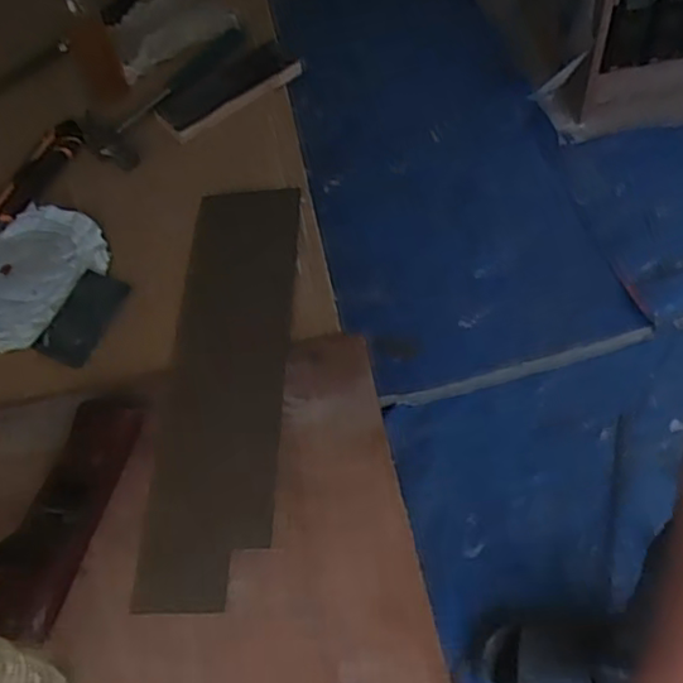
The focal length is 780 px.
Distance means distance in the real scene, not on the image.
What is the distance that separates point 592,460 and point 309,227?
2.352 ft

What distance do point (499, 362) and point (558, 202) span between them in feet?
1.20

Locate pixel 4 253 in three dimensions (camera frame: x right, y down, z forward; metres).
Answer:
(-0.351, -0.092, 0.813)

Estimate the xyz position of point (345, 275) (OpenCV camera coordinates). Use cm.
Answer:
(0.7, -12.8, 152.5)

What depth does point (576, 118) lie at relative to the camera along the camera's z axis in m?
1.71

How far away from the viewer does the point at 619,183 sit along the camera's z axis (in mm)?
1596

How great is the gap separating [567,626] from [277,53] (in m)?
0.86

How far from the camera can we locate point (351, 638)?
56.6 cm

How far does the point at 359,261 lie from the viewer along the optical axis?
153.5 centimetres

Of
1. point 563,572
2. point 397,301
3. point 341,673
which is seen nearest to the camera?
point 341,673

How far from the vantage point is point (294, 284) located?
2.545 feet

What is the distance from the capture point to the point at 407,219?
5.119ft

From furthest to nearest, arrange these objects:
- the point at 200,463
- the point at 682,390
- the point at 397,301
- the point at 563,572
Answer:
1. the point at 397,301
2. the point at 682,390
3. the point at 563,572
4. the point at 200,463

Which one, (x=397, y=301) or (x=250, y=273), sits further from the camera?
(x=397, y=301)

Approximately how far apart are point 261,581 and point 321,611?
0.05 meters

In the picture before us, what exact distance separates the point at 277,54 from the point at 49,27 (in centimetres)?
25.9

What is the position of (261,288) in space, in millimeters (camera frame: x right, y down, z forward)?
(-78, -52, 770)

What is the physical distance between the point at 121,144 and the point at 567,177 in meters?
1.02

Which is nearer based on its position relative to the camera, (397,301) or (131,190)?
(131,190)

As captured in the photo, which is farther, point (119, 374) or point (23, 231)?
point (23, 231)

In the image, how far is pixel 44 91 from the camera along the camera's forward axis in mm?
985

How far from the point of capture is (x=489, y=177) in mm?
1594

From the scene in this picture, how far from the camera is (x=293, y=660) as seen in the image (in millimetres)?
561
